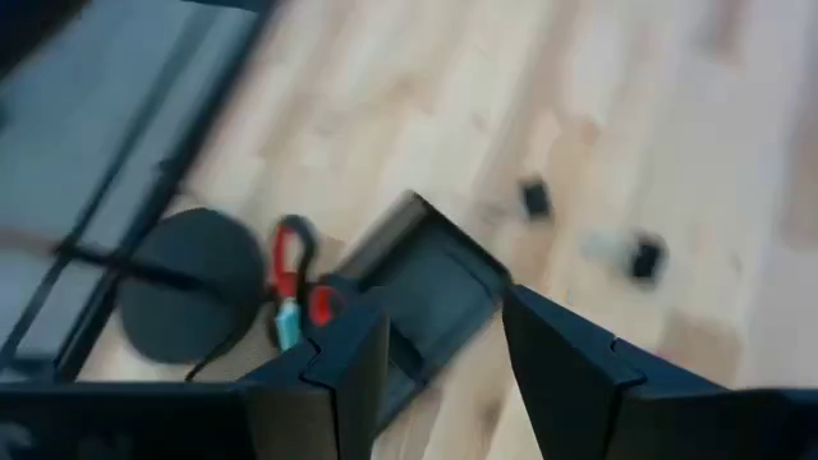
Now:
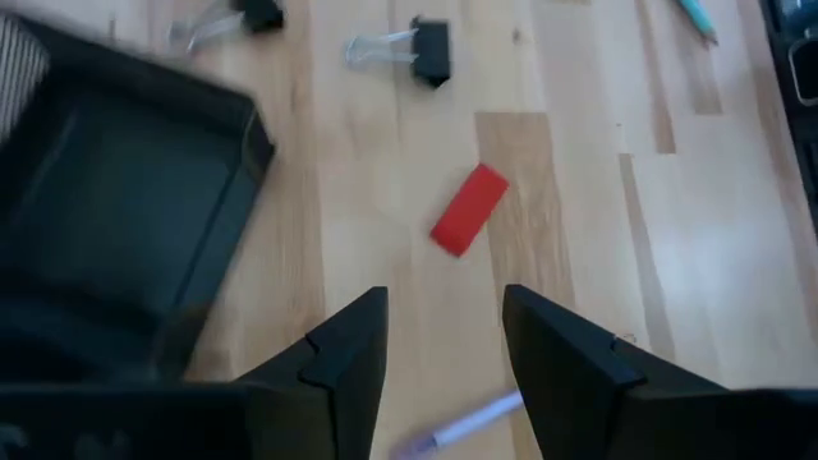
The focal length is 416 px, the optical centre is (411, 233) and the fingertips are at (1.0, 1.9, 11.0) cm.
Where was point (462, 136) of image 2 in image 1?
[650, 323]
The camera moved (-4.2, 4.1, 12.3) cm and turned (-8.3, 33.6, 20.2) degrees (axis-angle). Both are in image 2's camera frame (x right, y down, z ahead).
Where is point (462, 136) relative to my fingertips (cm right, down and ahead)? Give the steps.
In image 1: (650, 323)
Lens distortion: small
Without the rotation = (650, 323) rotated by (8.3, -33.6, -20.2) degrees = (391, 218)
Parallax in y = 218 - 136 = 82 px
Pixels from centre = 218 - 233 = -15 px
Depth = (focal length · move down - pixels from centre · move ahead) / parallax = (416 · 4.1 - (-15) · 12.3) / 82 = (1705.6 - (-184.5)) / 82 = 1890.1 / 82 = 23.0 cm
Right of the camera = (x - centre x) · depth / focal length = (462 - 411) · 23.0 / 416 = 2.8 cm
Down from the camera = (y - centre y) · depth / focal length = (136 - 233) · 23.0 / 416 = -5.4 cm
From the fingertips = (right, down, depth) - fingertips = (2.8, -5.4, 23.0) - (1.0, 1.9, 11.0) = (1.8, -7.3, 12.0) cm
If I closed now, would that point be between the fingertips? no
